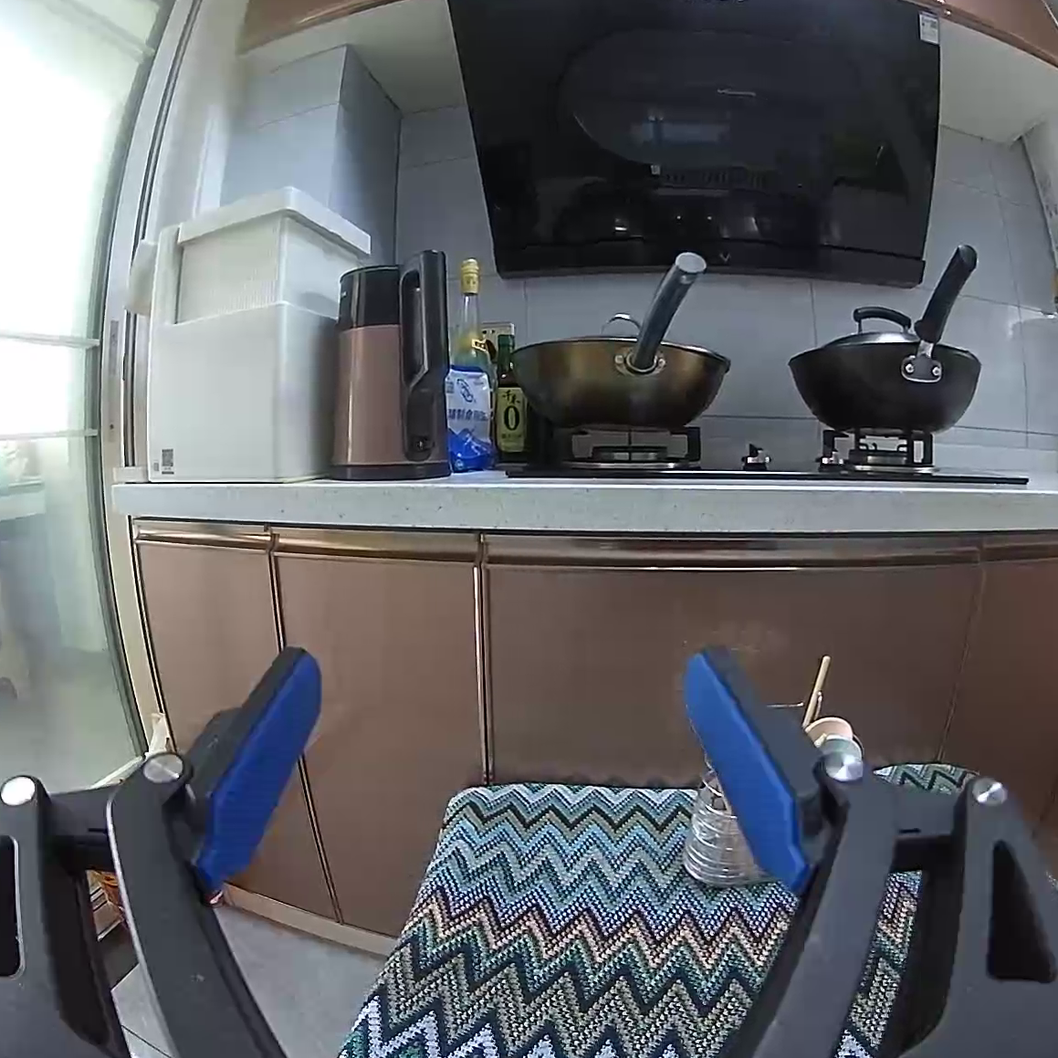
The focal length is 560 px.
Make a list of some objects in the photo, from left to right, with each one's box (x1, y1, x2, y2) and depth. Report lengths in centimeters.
white plastic container: [146, 189, 371, 482], 61.0 cm
brown electric kettle: [330, 251, 450, 480], 62.5 cm
blue plastic packet: [445, 365, 497, 472], 81.0 cm
glass bottle: [451, 258, 496, 385], 88.0 cm
glass bottle: [494, 333, 527, 462], 102.4 cm
brown wok: [512, 253, 730, 430], 68.4 cm
clear glass jar: [683, 768, 764, 887], 38.3 cm
black wok: [790, 246, 980, 433], 58.4 cm

